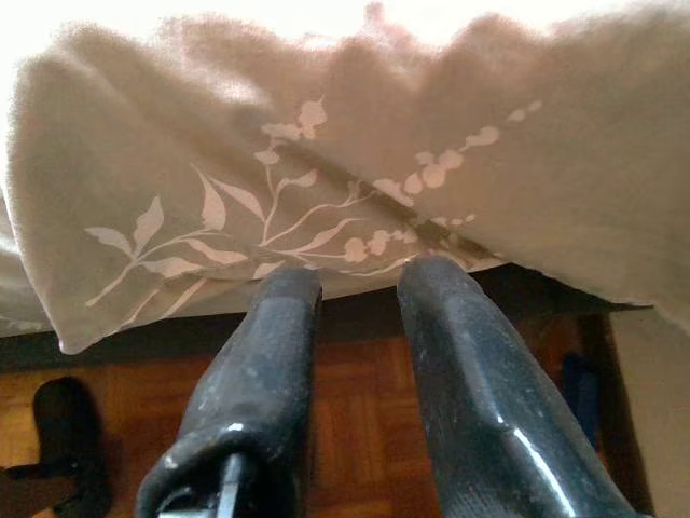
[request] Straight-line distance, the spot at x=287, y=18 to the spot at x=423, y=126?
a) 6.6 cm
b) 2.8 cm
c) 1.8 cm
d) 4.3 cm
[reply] a) 6.6 cm
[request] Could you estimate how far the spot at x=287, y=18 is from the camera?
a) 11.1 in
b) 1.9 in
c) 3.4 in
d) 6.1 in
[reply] d) 6.1 in
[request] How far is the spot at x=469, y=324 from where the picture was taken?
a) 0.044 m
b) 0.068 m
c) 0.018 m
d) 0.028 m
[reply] b) 0.068 m
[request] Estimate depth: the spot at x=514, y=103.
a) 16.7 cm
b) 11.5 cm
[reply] a) 16.7 cm
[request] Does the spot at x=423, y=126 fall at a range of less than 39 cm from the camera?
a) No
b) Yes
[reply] b) Yes
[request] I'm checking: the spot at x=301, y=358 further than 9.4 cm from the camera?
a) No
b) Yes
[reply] a) No
